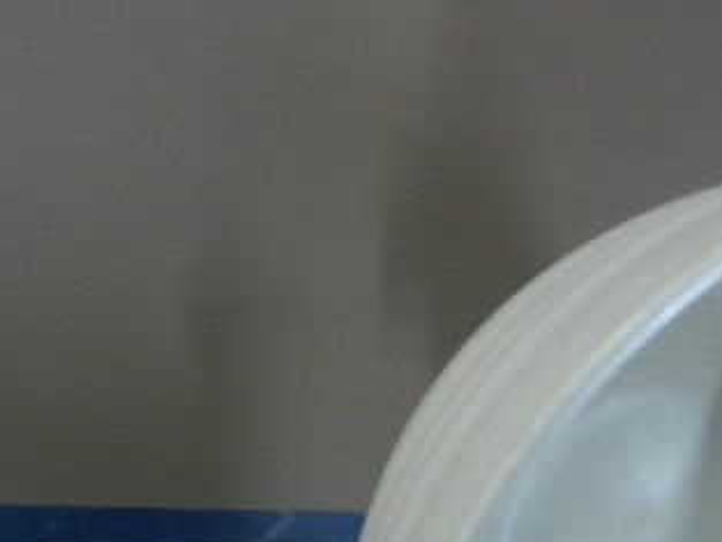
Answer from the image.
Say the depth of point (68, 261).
21.5 centimetres

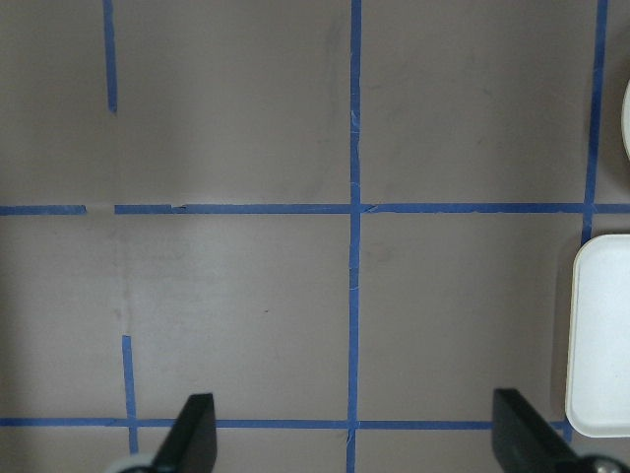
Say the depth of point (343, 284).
48.4 centimetres

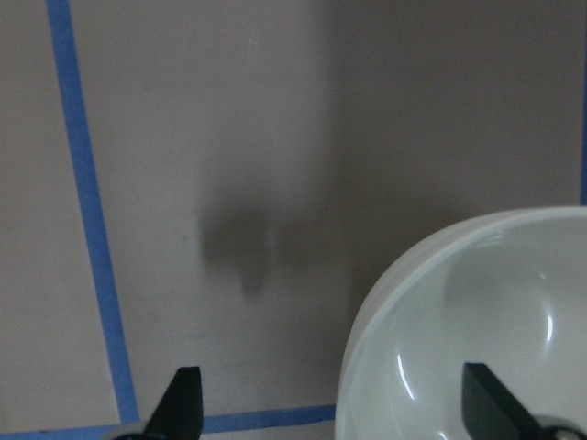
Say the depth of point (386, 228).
20.4 centimetres

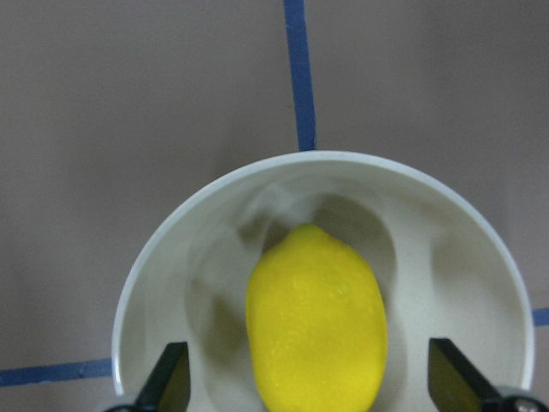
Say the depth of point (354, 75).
19.8 centimetres

